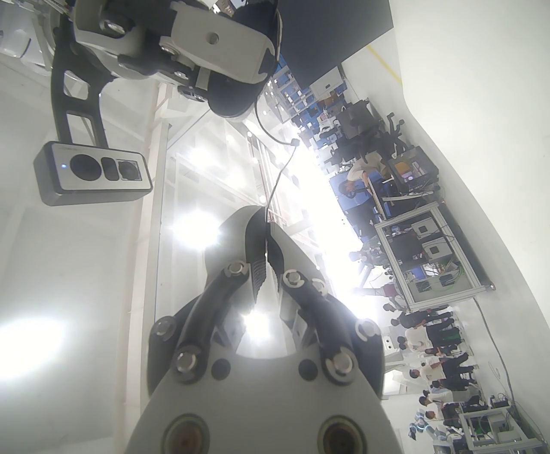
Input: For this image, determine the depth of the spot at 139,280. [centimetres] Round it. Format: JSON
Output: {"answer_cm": 378}
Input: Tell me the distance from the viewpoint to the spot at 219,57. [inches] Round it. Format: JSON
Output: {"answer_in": 4}
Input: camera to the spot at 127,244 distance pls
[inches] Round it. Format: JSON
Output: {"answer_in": 153}
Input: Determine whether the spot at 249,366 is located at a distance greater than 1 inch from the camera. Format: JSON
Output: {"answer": true}
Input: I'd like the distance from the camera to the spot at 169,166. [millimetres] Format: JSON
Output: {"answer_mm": 5121}
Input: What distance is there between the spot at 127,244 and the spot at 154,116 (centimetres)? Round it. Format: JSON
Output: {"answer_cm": 379}
